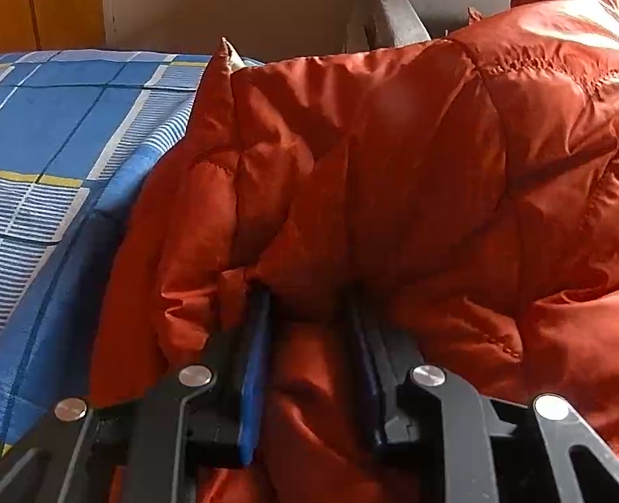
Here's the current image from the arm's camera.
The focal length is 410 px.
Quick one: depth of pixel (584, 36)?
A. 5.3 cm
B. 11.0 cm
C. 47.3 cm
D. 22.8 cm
B. 11.0 cm
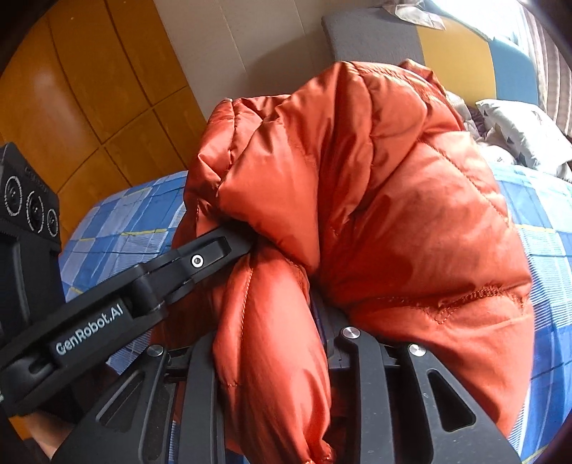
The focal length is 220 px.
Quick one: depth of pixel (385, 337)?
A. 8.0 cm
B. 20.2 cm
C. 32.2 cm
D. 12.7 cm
A. 8.0 cm
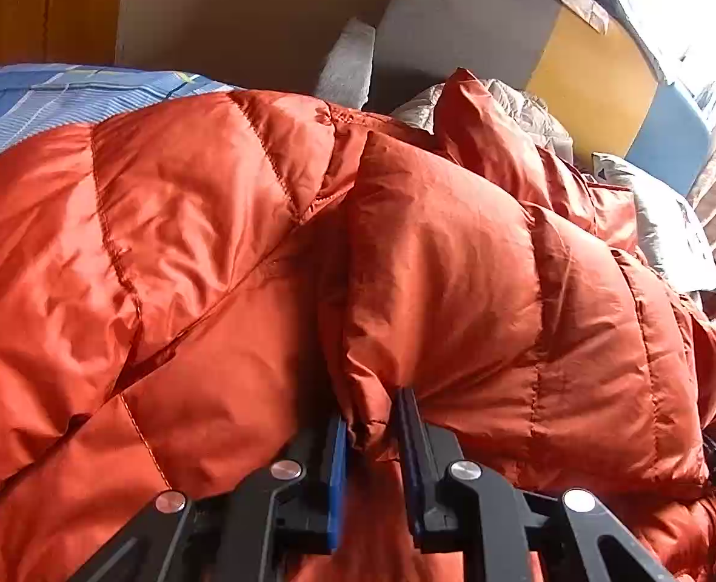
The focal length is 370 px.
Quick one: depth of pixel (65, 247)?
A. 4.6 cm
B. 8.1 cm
B. 8.1 cm
